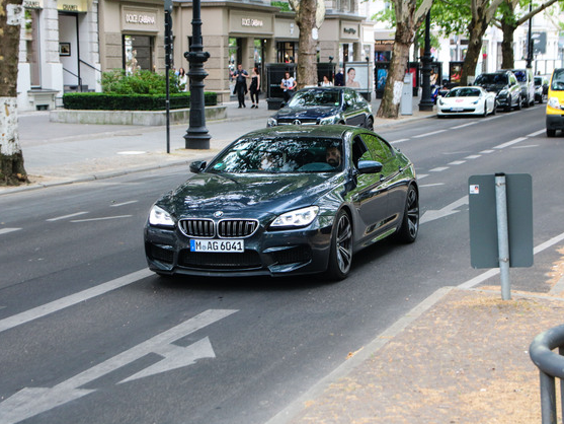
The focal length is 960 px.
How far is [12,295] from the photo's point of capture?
340 inches

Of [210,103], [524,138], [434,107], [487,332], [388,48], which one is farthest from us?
[388,48]

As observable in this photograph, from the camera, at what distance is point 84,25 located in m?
42.3

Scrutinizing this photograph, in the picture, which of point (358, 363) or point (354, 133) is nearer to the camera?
point (358, 363)

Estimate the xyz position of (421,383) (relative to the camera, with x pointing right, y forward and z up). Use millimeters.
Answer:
(809, 5557, -994)

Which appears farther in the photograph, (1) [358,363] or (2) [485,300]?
(2) [485,300]

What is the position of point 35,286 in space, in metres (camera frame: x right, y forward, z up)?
(-2.30, 9.01, -0.69)

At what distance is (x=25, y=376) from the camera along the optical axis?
623cm

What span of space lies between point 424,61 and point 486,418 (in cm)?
3862

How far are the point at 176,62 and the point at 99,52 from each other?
7.26 meters

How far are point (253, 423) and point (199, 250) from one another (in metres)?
3.40

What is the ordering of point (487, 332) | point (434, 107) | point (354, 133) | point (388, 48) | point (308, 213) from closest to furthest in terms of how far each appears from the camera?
point (487, 332)
point (308, 213)
point (354, 133)
point (434, 107)
point (388, 48)

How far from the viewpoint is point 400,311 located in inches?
305

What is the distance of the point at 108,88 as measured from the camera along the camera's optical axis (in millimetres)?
32853

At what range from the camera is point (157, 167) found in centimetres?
2101

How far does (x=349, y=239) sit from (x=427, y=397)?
3.94m

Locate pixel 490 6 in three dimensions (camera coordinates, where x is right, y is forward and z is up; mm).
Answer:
(10720, 49302, 10539)

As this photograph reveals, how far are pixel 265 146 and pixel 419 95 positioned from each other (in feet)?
168

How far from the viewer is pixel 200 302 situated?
8.22 metres

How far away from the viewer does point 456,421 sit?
16.2ft

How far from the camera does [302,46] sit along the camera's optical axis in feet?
119

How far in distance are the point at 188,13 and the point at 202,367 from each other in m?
45.0

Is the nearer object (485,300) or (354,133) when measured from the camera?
(485,300)
